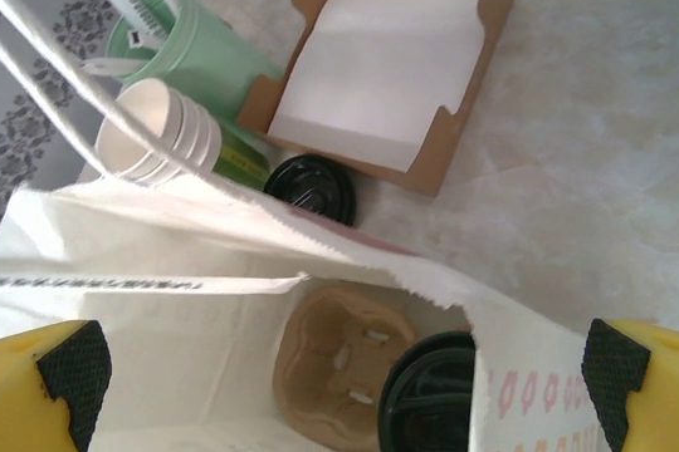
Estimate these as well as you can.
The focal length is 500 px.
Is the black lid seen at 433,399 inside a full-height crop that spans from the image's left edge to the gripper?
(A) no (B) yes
A
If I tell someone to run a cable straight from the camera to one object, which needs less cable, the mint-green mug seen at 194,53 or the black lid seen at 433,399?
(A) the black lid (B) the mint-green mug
A
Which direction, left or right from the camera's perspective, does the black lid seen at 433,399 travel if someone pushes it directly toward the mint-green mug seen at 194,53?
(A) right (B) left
B
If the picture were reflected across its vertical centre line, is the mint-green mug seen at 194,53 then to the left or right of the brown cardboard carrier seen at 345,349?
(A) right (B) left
A
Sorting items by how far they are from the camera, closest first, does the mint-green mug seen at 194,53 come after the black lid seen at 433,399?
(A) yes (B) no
A
